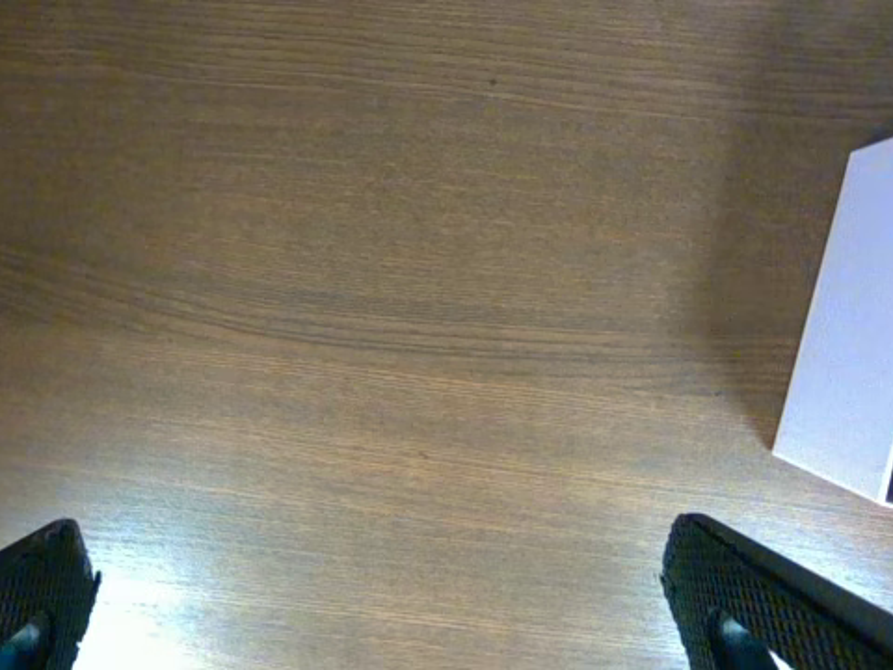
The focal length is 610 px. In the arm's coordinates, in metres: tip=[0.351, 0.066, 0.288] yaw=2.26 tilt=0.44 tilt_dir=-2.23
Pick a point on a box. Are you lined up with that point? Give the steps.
Box: pixel (869, 458)
Spot straight below the gripper: (431, 375)
Gap right in the picture ≈ 0.217 m
Gap up in the picture ≈ -0.029 m
Picture right, in the arm's axes = (cos(yaw), sin(yaw)) = (cos(2.26), sin(2.26)) = (-0.636, 0.772)
Picture up, in the arm's axes = (-sin(yaw), cos(yaw)) = (-0.772, -0.636)
Move = gap right × picture right + gap up × picture up = 0.217 × (-0.636, 0.772) + (-0.029) × (-0.772, -0.636) = (-0.116, 0.186) m
New position = tip + move = (0.351, 0.066) + (-0.116, 0.186) = (0.235, 0.252) m
Distance to move = √((-0.116)² + 0.186²) = 0.219 m
Lined up (within 0.02 m)? 0.219 ≥ 0.02, so no
